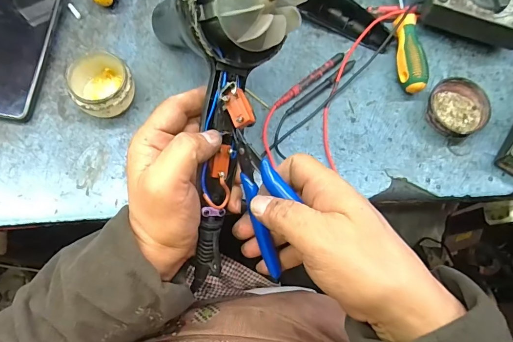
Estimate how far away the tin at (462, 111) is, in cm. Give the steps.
Endpoints: (426, 107), (491, 107)
Real size ≈ 6.8 cm
Apparent size = 491 − 426 = 65 px
Focal length ≈ 360 px
Distance from the camera = focal length × real size ÷ apparent size = 360 × 6.8 ÷ 65 = 37.7 cm
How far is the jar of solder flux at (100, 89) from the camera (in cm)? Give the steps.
Endpoints: (66, 84), (135, 84)
Real size ≈ 7.2 cm
Apparent size = 135 − 66 = 69 px
Distance from the camera = focal length × real size ÷ apparent size = 360 × 7.2 ÷ 69 = 37.6 cm
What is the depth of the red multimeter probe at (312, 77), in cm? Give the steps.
Endpoints: (272, 107), (344, 53)
Real size ≈ 9.8 cm
Apparent size = √((344 − 272)² + (107 − 53)²) = 90 px
Distance from the camera = focal length × real size ÷ apparent size = 360 × 9.8 ÷ 90 = 39.2 cm
